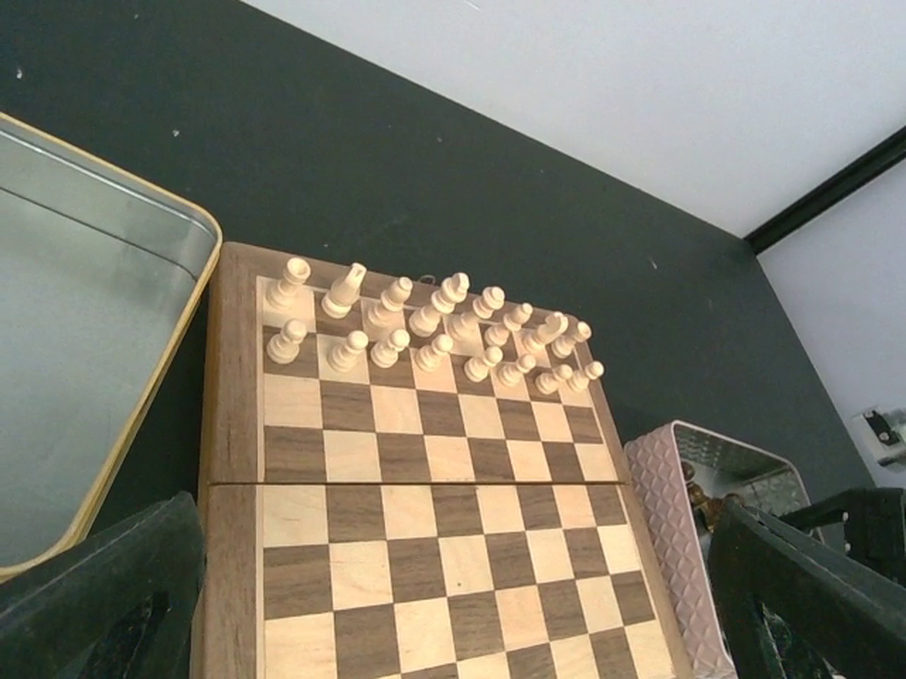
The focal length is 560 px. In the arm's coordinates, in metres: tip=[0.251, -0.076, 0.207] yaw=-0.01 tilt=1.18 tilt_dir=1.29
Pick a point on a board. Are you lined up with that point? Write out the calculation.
Board: pixel (416, 522)
Going straight down, the gripper lands at: (214, 658)
Offset right in the picture ≈ 0.085 m
Offset up in the picture ≈ 0.071 m
Picture right, in the arm's axes = (cos(yaw), sin(yaw)) = (cos(-0.01), sin(-0.01)) = (1.000, -0.010)
Picture up, in the arm's axes = (-sin(yaw), cos(yaw)) = (0.010, 1.000)
Move = offset right * picture right + offset up * picture up = 0.085 * (1.000, -0.010) + 0.071 * (0.010, 1.000) = (0.086, 0.070) m
Goal = tip + move = (0.251, -0.076) + (0.086, 0.070) = (0.337, -0.006) m
Length of the move = sqrt(0.086^2 + 0.070^2) = 0.111 m
Lined up (within 0.02 m)? 0.111 >= 0.02, so no
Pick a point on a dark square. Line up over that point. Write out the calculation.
Dark square: pixel (297, 572)
Going straight down, the gripper lands at: (214, 658)
Offset right in the picture ≈ 0.027 m
Offset up in the picture ≈ 0.036 m
Picture right, in the arm's axes = (cos(yaw), sin(yaw)) = (cos(-0.01), sin(-0.01)) = (1.000, -0.010)
Picture up, in the arm's axes = (-sin(yaw), cos(yaw)) = (0.010, 1.000)
Move = offset right * picture right + offset up * picture up = 0.027 * (1.000, -0.010) + 0.036 * (0.010, 1.000) = (0.027, 0.036) m
Goal = tip + move = (0.251, -0.076) + (0.027, 0.036) = (0.278, -0.040) m
Length of the move = sqrt(0.027^2 + 0.036^2) = 0.045 m
Lined up already (within 0.02 m)? 0.045 >= 0.02, so no
